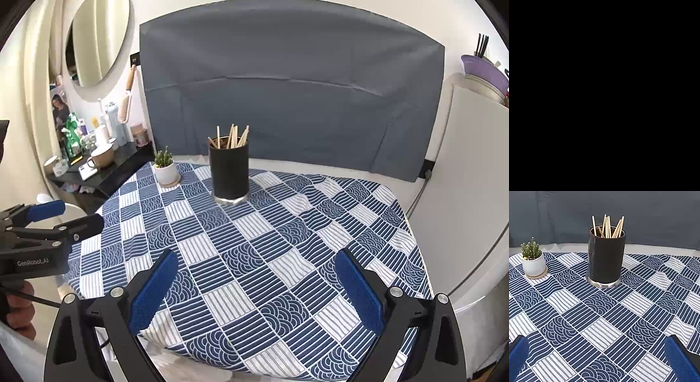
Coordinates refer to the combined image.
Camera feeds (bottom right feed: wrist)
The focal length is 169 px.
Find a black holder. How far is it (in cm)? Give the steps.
Position in the image: (606, 257)
Opposite edges: (588, 256), (622, 260)
Apparent span = sqrt((622 - 588)**2 + (260 - 256)**2) = 34 px
True span ~ 10.0 cm
Distance from the camera = focal length * true span / apparent span = 169 * 10.0 / 34 = 49.7 cm
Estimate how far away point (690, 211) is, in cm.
59.9
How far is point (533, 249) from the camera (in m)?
0.49
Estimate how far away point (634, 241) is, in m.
0.71
